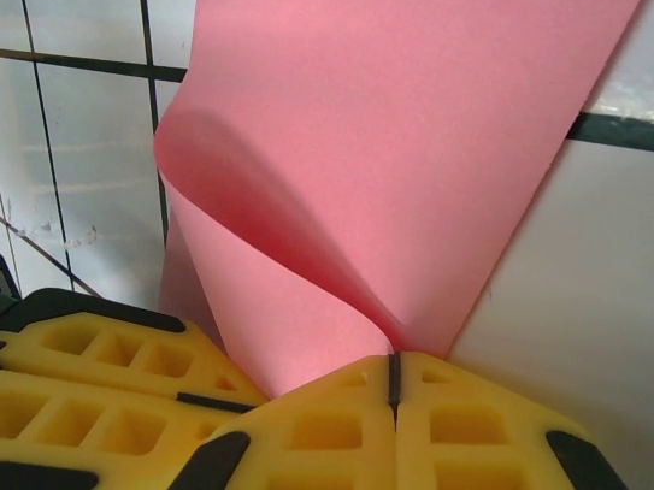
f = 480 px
(1) Tell me how to nudge the arm so it's aiming right at the pink-red paper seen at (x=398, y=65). (Unit: inches)
Solution: right: 0.0 inches, up: 2.2 inches
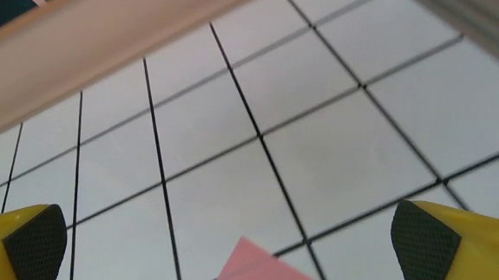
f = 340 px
(2) Tell me how to nudge the arm so it's aiming right at the pink-red paper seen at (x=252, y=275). (Unit: inches)
Solution: right: 0.8 inches, down: 5.9 inches
